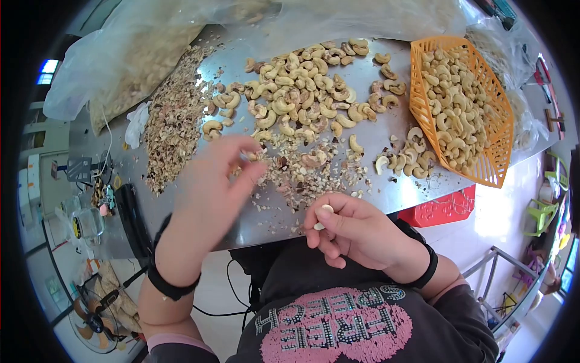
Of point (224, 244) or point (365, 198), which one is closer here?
point (365, 198)

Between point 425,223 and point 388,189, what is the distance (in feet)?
1.163

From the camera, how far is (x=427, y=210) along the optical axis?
45.1cm

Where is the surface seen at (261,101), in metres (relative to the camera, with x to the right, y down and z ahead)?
(-0.054, -0.124, 0.229)

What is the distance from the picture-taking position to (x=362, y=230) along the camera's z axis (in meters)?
0.168

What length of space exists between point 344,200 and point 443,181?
182 millimetres

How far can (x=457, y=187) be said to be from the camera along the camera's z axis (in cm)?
22.7

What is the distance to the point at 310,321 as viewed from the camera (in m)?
0.178

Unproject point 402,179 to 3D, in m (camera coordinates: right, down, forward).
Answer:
(0.142, -0.018, 0.233)

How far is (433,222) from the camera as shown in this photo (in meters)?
0.459

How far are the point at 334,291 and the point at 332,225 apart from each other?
0.381 feet

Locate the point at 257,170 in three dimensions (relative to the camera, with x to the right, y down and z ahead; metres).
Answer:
(-0.043, -0.022, 0.179)

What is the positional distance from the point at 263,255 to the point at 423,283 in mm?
322

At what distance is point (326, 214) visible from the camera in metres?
0.178

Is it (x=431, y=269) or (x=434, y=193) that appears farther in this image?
(x=434, y=193)

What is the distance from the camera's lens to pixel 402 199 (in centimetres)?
23.7

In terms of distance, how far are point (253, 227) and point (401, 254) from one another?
196mm

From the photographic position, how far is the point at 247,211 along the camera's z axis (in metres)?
0.253

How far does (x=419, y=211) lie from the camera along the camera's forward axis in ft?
1.495

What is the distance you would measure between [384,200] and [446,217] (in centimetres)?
40.9

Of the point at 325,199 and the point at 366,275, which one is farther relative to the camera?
the point at 366,275
